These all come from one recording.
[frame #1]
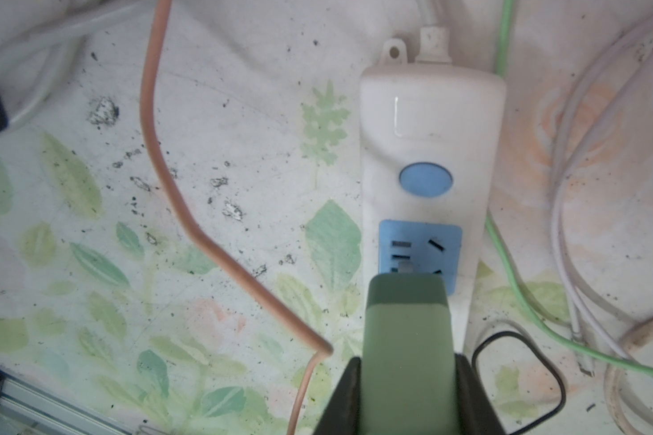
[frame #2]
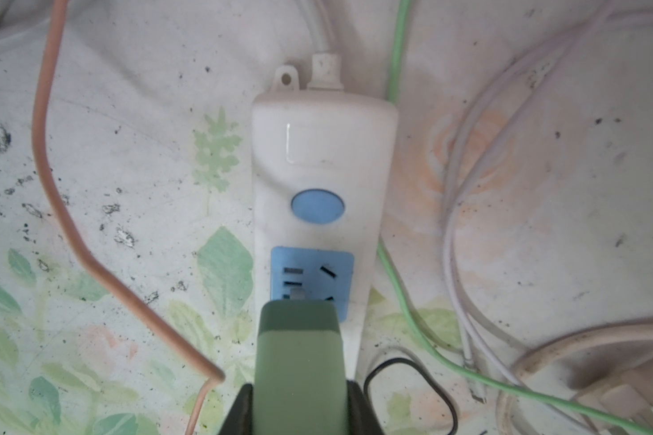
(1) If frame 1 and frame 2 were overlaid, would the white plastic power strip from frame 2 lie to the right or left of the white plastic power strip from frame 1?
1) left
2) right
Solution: 1
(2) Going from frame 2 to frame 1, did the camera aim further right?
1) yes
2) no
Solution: 2
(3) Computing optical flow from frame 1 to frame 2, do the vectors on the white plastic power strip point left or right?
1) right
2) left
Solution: 2
